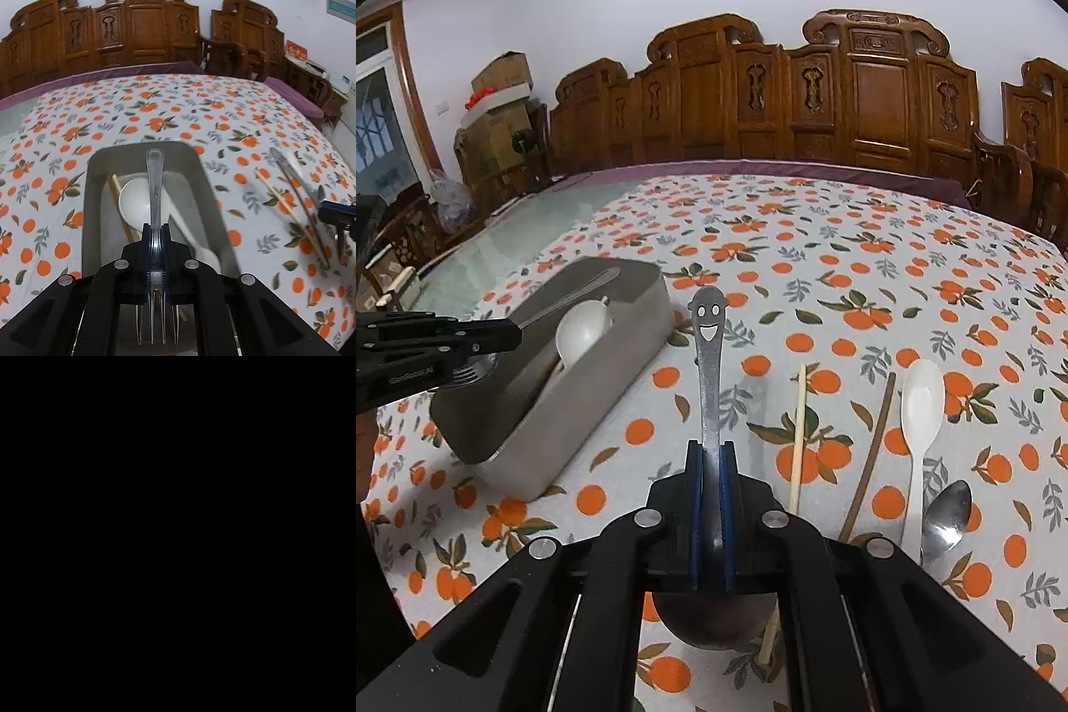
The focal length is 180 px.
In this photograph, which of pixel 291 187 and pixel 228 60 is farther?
pixel 228 60

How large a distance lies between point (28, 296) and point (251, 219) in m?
0.29

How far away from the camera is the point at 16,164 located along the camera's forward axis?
234 millimetres

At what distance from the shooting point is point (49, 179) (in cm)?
22.2

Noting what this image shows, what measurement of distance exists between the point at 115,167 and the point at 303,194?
30.2 cm

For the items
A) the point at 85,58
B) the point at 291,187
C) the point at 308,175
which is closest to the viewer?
the point at 291,187

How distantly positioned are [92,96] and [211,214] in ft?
1.40

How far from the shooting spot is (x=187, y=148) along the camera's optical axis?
213 mm

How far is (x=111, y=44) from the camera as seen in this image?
85.9cm

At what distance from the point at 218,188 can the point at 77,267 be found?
20.1cm

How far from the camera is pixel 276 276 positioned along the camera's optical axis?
0.17 metres

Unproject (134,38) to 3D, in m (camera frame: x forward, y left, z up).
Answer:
(0.878, 0.242, 0.896)

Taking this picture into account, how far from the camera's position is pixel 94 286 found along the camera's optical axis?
59mm

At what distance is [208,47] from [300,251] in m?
1.10

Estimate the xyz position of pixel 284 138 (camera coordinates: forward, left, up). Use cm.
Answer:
(35.8, -24.6, 9.2)

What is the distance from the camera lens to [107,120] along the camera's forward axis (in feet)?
1.07

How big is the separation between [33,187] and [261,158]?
0.38 metres

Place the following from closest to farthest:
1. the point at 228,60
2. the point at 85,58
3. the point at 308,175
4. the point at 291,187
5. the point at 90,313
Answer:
the point at 90,313 → the point at 291,187 → the point at 308,175 → the point at 228,60 → the point at 85,58

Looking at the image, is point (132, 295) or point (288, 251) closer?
point (132, 295)

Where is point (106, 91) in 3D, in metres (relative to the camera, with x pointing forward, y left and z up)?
(0.427, 0.189, 0.239)

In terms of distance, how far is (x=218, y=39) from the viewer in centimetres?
100.0

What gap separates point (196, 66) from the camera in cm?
99.0

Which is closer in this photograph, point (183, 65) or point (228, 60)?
point (228, 60)
